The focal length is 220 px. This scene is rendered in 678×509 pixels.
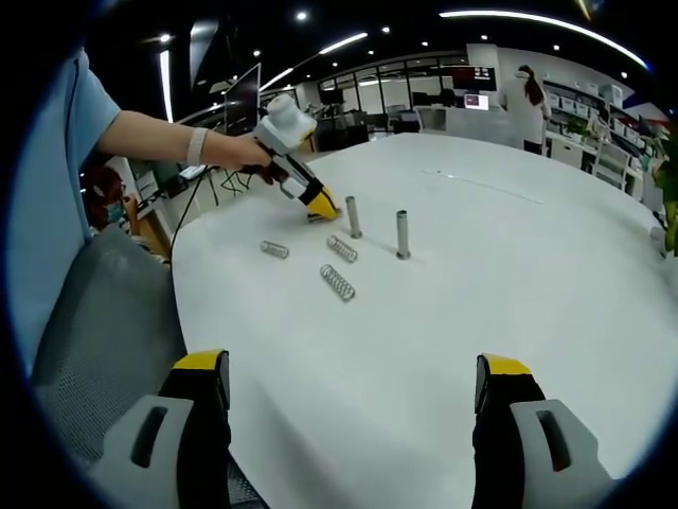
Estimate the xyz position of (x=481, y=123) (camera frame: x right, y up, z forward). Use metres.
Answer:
(0.685, 0.695, 0.846)

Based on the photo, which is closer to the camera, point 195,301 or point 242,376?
point 242,376

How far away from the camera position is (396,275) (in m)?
0.241

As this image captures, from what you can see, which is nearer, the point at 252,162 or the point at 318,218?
the point at 252,162

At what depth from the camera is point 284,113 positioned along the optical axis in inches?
9.50

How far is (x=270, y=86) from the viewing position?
4472 mm

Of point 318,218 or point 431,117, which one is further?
point 431,117

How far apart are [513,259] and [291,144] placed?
327mm

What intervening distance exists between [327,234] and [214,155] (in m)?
0.211

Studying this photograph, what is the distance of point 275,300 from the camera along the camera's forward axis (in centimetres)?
24.2

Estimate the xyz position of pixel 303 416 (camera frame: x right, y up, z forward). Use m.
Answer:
(-0.034, -0.119, 0.138)

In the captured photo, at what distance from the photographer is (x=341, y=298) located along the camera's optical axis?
0.229 meters

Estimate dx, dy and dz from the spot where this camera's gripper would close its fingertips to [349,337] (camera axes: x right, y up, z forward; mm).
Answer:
(-3, -8, 65)

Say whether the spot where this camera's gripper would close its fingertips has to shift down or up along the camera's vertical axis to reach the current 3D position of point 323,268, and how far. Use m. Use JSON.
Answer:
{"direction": "up", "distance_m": 0.051}

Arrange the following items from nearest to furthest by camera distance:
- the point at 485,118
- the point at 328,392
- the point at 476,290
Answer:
the point at 328,392, the point at 476,290, the point at 485,118

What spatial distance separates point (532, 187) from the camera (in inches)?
14.74

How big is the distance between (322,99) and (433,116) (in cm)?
307.4

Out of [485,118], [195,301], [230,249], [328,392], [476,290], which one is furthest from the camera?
[485,118]

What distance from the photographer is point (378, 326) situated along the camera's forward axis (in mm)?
195

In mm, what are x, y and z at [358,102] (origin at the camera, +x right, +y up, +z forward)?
(277, 4029, 4761)

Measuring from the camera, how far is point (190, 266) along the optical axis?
1.125 feet

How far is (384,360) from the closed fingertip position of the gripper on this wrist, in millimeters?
53

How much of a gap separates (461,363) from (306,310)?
156mm

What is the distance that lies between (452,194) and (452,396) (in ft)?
1.168

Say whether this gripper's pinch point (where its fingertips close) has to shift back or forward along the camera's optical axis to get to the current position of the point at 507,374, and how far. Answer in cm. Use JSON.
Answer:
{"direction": "back", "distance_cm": 6.7}

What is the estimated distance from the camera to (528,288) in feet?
0.604

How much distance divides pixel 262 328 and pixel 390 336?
0.423 feet
